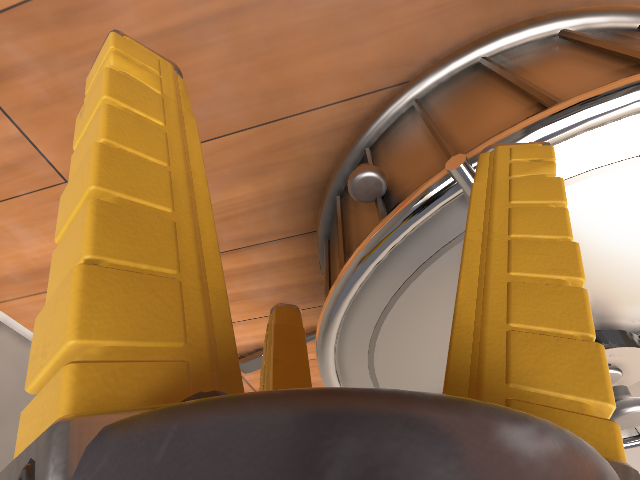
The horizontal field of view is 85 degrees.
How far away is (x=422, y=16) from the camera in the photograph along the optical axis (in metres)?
0.232

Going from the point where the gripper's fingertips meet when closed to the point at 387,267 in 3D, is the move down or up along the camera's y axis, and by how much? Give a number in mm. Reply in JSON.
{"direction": "down", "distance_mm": 30}

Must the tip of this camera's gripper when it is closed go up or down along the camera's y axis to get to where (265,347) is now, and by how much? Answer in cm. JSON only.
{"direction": "down", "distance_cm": 6.1}

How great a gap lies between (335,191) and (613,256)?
7.48 inches

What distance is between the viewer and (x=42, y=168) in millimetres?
306

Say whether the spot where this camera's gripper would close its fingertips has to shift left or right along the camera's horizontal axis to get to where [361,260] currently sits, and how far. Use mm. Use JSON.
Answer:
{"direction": "right", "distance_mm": 23}

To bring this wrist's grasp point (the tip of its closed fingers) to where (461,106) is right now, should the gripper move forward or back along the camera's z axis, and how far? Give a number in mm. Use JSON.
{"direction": "forward", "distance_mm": 73}

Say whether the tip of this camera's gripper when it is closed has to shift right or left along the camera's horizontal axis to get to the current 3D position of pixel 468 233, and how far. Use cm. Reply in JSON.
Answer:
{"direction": "right", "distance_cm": 4.0}

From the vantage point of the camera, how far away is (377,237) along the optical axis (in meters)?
0.178

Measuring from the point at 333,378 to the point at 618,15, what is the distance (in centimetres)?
30.5

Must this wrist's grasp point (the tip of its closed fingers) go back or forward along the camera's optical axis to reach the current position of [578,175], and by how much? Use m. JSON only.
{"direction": "forward", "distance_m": 0.025}

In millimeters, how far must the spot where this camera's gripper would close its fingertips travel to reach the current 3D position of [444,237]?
84

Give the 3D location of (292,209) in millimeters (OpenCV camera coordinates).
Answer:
(-27, -30, 337)

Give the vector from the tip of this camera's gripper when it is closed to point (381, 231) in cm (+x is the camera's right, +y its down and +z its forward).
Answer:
(3.2, 1.0, 4.1)

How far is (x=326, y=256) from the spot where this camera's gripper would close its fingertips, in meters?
0.172

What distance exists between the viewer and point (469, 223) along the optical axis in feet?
0.306

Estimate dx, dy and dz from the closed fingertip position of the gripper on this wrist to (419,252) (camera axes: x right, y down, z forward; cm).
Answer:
(5.6, 2.1, 5.5)

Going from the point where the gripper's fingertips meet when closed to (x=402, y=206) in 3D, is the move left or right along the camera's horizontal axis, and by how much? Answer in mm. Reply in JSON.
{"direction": "right", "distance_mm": 41}

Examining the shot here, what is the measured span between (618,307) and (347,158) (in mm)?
207

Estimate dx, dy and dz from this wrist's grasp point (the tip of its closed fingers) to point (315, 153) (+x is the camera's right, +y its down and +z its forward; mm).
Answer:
(-3, -60, 163)
